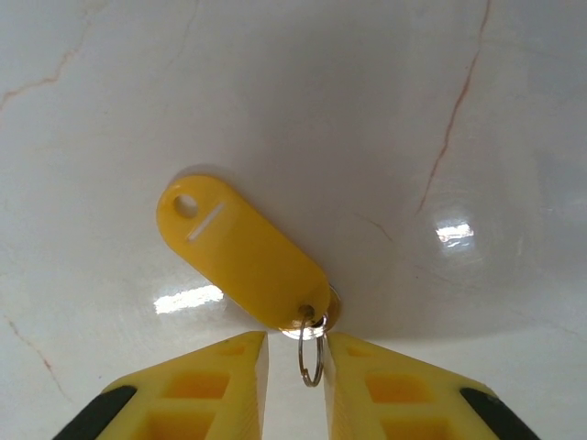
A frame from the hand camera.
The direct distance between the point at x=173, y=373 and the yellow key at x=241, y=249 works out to 3.1 cm.
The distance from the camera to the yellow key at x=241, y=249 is 8.8 cm.
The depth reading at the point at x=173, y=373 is 6.9 cm.
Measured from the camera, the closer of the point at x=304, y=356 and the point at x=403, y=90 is the point at x=403, y=90.
